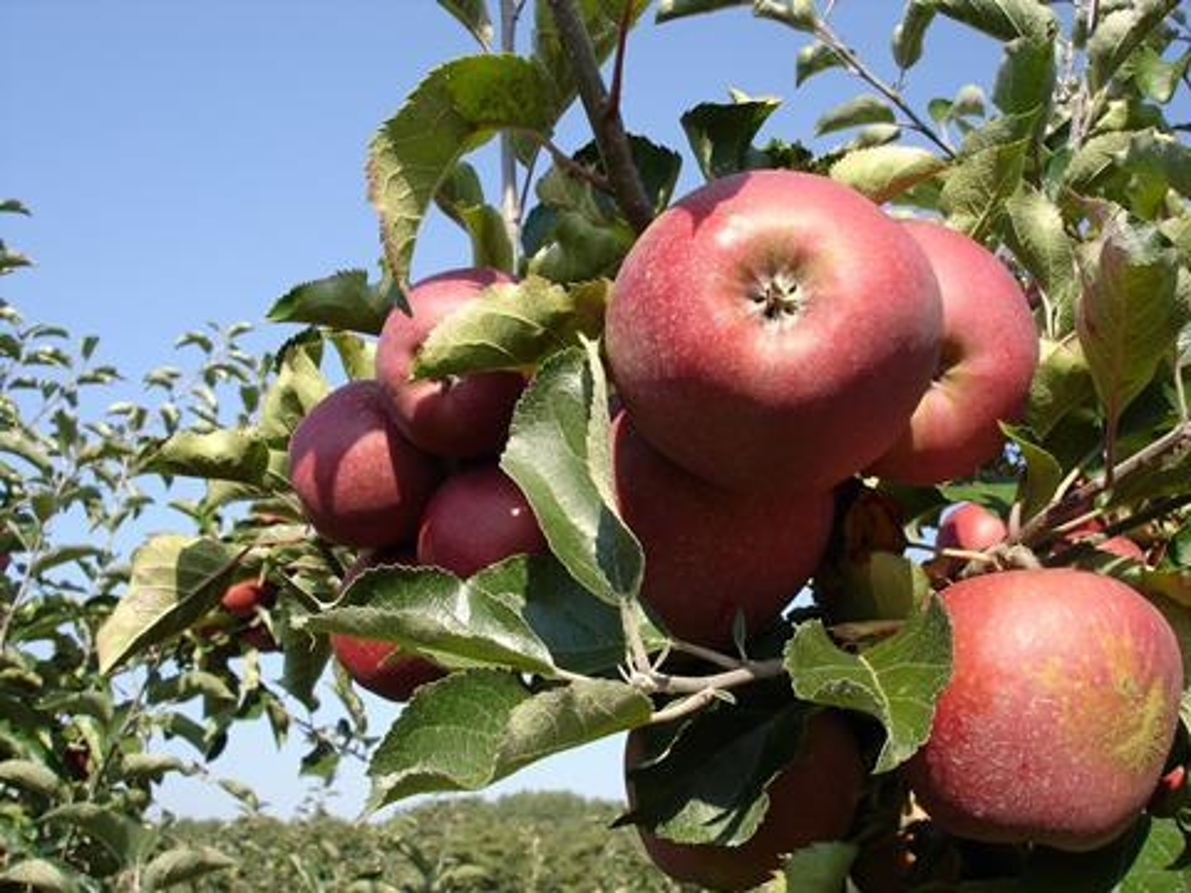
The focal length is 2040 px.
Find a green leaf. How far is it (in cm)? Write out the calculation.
Position in the image: (492, 730)
Endpoints: (373, 760), (643, 695)
Size in the image = √((643 - 373)² + (760 - 695)²) = 278 px
True size ≈ 6.8 cm
Depth = focal length · true size / size in the image = 2040 · 6.8 / 278 = 49.9 cm
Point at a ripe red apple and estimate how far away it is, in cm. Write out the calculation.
Position in the image: (772, 331)
Endpoints: (609, 358), (939, 303)
Size in the image = √((939 - 609)² + (358 - 303)²) = 335 px
True size ≈ 8.3 cm
Depth = focal length · true size / size in the image = 2040 · 8.3 / 335 = 50.5 cm
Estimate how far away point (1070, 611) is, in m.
0.517
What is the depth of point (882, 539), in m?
0.565
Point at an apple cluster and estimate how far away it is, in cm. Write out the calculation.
Position in the image: (415, 472)
Endpoints: (385, 695), (440, 274)
Size in the image = √((440 - 385)² + (695 - 274)²) = 425 px
True size ≈ 12.7 cm
Depth = focal length · true size / size in the image = 2040 · 12.7 / 425 = 61.0 cm
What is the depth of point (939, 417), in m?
0.548
